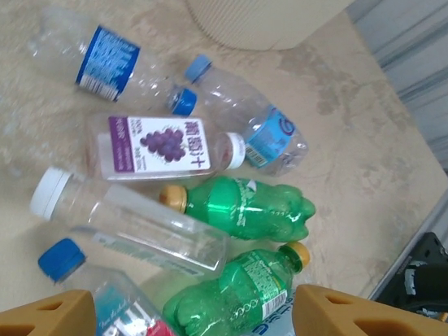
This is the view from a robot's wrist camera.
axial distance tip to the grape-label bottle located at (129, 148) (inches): 7.6
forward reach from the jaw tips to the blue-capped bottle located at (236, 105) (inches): 11.1
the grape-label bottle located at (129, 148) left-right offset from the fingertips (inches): left: 2.1
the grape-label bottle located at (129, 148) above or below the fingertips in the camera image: above
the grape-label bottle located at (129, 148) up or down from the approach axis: down
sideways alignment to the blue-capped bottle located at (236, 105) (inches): right: 1.9
